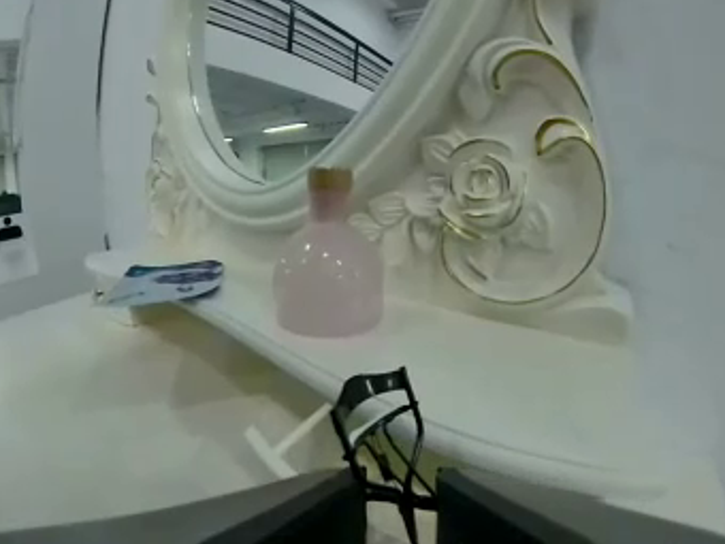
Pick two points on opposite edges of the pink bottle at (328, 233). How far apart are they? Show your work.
Physical size ≈ 10.5 cm
Edges: (328, 169), (328, 336)
Apparent size = 336 - 169 = 167 px
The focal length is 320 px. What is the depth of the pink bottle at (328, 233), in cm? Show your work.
Depth = focal length · physical size / apparent size = 320 · 10.5 / 167 = 20.1 cm
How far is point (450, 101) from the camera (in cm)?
20.6
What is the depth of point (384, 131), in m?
0.228
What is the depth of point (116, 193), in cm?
69.5
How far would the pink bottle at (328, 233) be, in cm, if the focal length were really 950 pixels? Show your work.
Depth = focal length · physical size / apparent size = 950 · 10.5 / 167 = 59.7 cm
